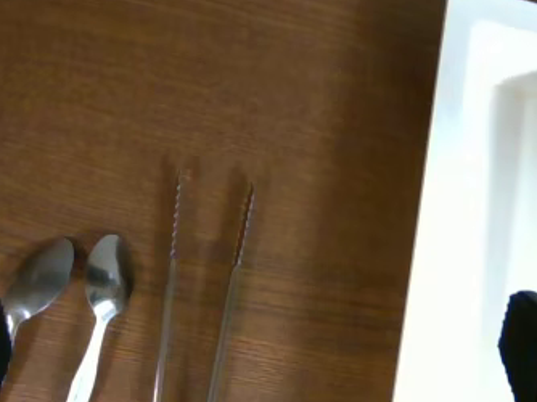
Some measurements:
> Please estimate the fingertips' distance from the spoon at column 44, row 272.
0.210m
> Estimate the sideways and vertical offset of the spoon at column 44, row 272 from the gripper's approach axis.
left: 0.111m, then down: 0.109m
